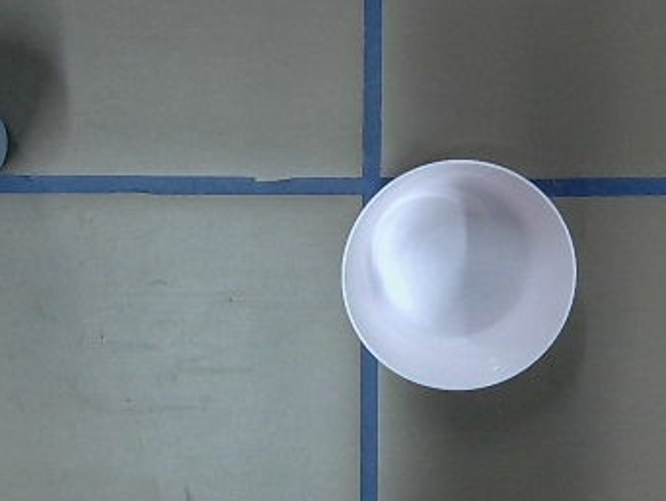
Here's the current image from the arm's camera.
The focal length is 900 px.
range to the point at (12, 271) (inches) ... 20.4
range to the point at (419, 71) (inches) ... 19.2
range to the point at (536, 449) (inches) ... 20.4
range to the point at (6, 357) (inches) ... 20.7
range to the point at (359, 264) (inches) ... 19.2
range to the point at (542, 26) (inches) ... 18.9
lens-to-point at (59, 153) distance (inches) ... 19.9
